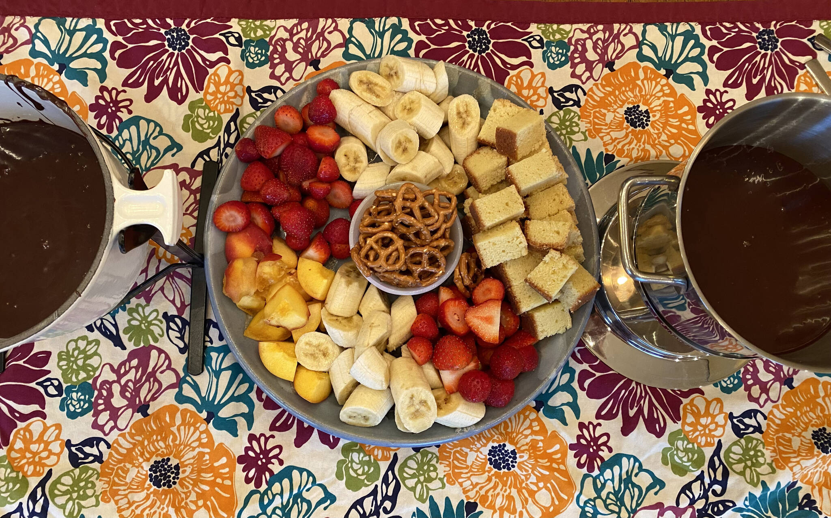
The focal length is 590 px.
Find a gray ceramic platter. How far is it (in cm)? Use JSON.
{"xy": [331, 408], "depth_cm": 53.2}
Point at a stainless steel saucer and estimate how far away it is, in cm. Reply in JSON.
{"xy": [629, 310], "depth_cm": 55.2}
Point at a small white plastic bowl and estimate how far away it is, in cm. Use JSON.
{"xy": [449, 257], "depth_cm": 54.7}
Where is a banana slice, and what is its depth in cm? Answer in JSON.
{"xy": [412, 395], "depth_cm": 50.2}
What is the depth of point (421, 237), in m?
0.525
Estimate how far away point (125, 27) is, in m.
0.618
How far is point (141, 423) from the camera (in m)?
0.549
